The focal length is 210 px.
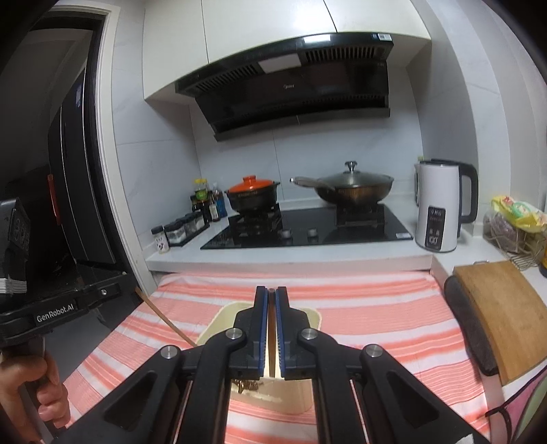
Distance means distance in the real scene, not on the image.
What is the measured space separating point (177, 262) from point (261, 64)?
2.704 ft

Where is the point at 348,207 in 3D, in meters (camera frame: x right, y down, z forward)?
(0.280, -0.102, 0.702)

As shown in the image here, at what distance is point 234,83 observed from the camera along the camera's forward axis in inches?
29.49

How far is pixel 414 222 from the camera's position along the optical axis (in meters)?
0.655

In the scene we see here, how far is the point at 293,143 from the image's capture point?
1005 millimetres

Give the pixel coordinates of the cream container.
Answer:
[315, 319]

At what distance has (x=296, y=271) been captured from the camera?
0.577 metres

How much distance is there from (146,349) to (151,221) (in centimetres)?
60.6

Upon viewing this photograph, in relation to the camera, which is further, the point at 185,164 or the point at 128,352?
the point at 185,164

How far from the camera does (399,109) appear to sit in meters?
0.766

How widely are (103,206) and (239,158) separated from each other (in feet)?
2.481

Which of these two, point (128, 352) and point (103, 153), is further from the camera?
point (103, 153)

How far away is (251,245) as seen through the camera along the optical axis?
2.386ft

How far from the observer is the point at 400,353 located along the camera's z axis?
0.279 meters

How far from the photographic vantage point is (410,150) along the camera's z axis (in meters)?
0.828

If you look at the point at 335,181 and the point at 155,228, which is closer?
the point at 335,181

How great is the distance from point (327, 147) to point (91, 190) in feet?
3.783

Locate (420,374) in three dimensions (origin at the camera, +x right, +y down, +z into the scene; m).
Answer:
(0.248, 0.228, 0.219)
